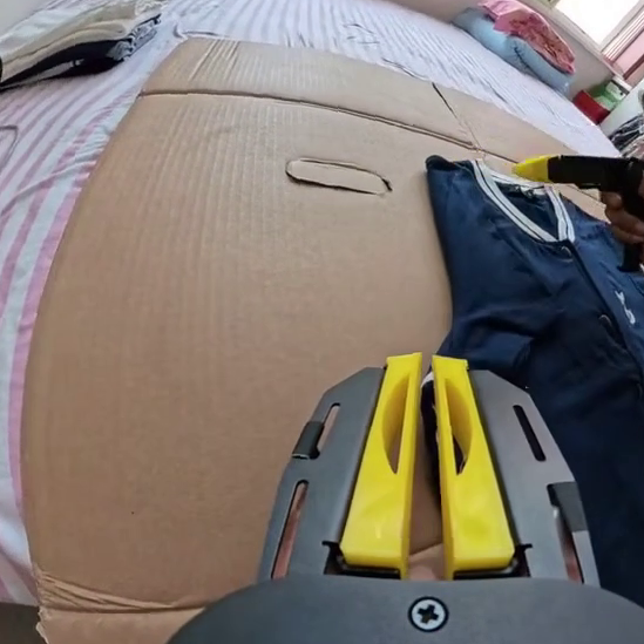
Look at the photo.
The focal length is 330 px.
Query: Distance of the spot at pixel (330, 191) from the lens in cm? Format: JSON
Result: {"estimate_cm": 42.3}
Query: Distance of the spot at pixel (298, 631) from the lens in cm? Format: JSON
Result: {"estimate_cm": 4.2}
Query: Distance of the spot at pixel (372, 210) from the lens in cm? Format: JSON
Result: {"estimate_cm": 42.3}
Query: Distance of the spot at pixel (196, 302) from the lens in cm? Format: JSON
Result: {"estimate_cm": 30.5}
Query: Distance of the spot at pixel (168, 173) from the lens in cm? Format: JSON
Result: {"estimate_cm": 38.5}
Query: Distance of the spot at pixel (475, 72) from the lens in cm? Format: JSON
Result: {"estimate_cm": 117.6}
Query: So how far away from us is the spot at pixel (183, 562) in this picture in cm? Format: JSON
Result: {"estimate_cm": 19.5}
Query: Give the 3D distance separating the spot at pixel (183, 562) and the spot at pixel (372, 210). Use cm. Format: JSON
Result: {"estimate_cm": 42.4}
